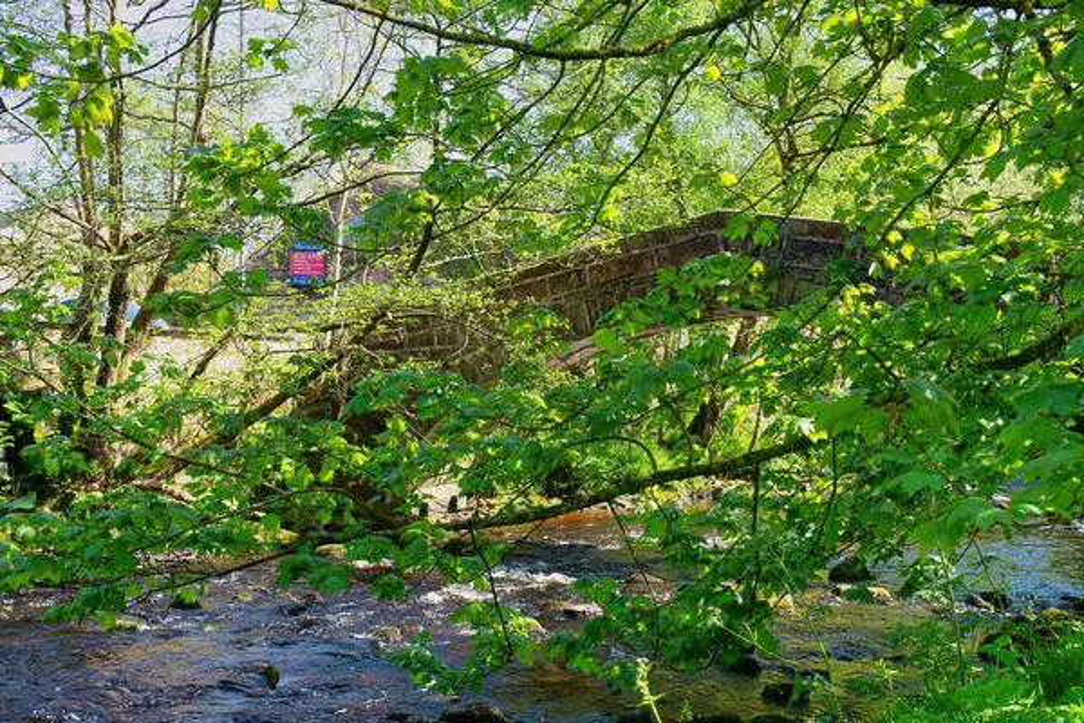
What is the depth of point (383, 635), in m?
8.12
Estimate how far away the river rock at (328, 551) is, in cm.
1084.4
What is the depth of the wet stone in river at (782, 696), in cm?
619.1
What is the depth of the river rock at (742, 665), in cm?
681.6
